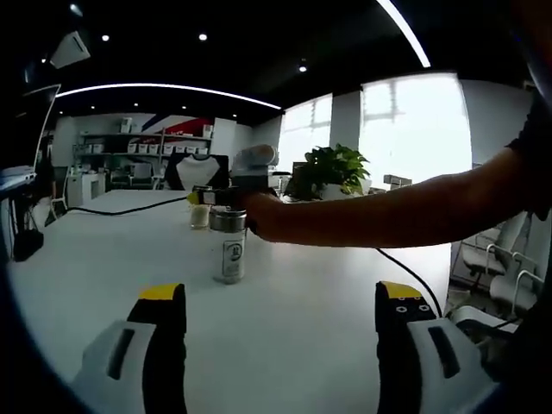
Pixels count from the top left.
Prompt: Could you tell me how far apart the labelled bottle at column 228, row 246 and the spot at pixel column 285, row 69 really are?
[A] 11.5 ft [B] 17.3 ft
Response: [A]

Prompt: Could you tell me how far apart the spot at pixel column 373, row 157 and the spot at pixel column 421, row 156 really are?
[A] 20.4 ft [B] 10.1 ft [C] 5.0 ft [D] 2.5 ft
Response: [D]

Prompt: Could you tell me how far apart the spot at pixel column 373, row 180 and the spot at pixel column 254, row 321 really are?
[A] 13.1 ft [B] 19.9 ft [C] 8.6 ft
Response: [C]

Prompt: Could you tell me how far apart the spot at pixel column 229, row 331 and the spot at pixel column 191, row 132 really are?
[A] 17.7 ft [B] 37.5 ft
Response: [A]

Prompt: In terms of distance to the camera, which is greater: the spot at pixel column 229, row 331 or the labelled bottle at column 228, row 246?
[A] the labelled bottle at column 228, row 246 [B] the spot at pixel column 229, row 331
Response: [A]

